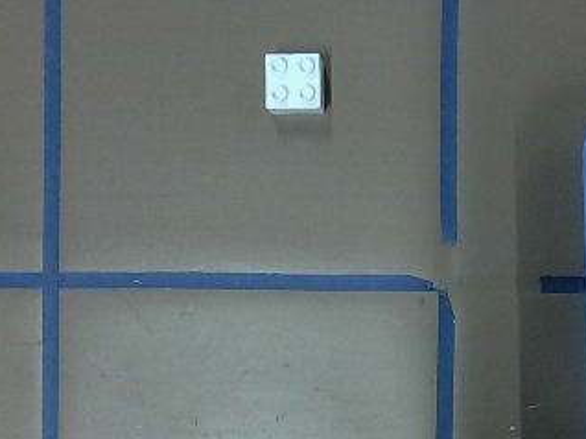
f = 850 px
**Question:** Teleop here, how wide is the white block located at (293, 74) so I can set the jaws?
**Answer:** Around 3.4 cm

